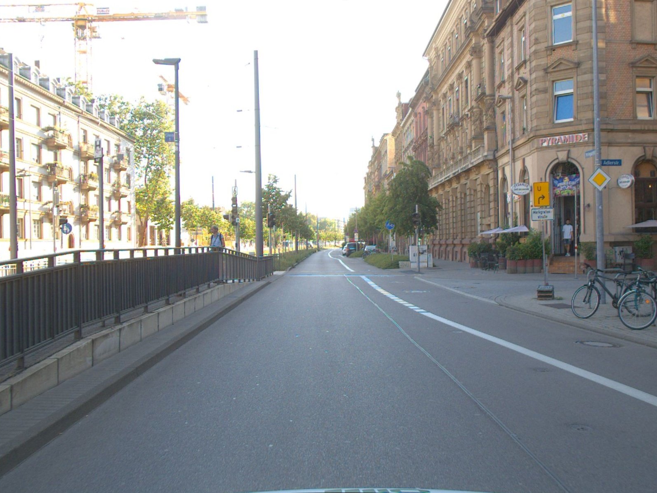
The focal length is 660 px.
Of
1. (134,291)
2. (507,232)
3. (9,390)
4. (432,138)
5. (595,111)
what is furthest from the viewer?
(432,138)

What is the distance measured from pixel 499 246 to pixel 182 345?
27901mm

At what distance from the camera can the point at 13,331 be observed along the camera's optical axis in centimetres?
592

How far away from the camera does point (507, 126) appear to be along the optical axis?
36843 mm

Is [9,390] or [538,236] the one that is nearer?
[9,390]

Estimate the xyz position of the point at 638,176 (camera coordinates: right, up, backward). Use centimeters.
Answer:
(1438, 311, -3046)

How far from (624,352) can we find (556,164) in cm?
2306

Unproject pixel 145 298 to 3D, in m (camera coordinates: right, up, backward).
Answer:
(-2.80, -0.75, -10.24)

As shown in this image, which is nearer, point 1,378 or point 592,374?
point 1,378

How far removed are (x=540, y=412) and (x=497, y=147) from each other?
34729 mm

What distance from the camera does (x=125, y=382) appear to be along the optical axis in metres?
7.03

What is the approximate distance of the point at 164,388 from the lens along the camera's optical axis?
6967 mm

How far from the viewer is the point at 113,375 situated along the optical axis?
7.13 metres

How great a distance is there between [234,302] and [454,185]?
38.7 metres

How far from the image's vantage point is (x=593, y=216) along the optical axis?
96.0 ft

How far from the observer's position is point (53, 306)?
269 inches

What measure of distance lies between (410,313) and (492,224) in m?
27.0

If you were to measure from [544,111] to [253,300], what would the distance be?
64.5 ft

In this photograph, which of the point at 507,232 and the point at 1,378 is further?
the point at 507,232

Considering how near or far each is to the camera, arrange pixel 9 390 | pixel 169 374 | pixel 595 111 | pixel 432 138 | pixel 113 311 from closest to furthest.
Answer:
pixel 9 390
pixel 169 374
pixel 113 311
pixel 595 111
pixel 432 138

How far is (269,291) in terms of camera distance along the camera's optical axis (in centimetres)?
2112

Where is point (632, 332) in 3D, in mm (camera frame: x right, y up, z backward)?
(5298, -1429, -11443)

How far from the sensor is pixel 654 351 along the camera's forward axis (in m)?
9.78
